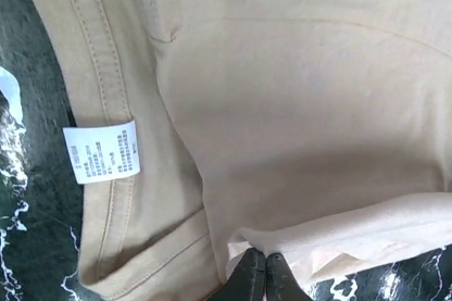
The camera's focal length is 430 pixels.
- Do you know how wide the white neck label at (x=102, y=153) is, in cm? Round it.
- 3 centimetres.
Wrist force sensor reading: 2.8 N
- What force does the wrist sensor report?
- 2.8 N
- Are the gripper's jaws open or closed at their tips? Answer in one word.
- Closed
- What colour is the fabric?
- Beige
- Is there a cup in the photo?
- No, there is no cup in the photo.
